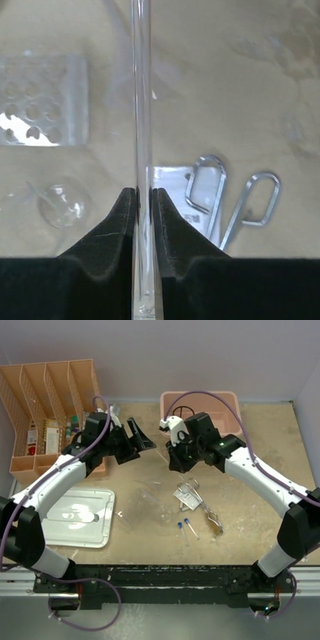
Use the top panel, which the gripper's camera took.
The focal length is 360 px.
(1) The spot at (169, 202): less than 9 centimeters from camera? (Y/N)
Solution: N.
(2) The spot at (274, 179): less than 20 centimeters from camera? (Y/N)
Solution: N.
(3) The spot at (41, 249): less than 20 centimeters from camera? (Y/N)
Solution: N.
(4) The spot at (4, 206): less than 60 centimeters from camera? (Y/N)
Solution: Y.
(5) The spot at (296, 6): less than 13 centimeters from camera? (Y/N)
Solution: N.
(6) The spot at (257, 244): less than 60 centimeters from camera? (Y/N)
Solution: Y.
